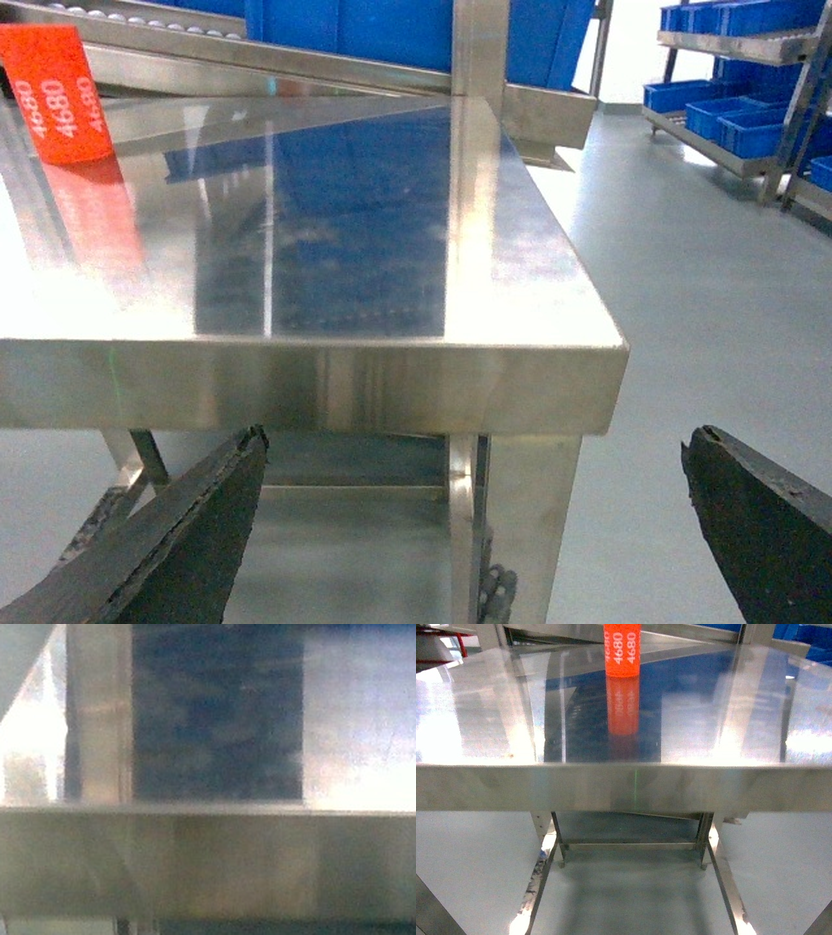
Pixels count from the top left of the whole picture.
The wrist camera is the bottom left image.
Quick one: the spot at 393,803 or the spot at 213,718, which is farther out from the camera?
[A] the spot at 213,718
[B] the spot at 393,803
A
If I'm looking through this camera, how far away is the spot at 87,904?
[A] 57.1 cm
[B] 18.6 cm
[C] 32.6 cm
B
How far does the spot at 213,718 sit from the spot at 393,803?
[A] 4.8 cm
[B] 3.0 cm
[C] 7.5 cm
C
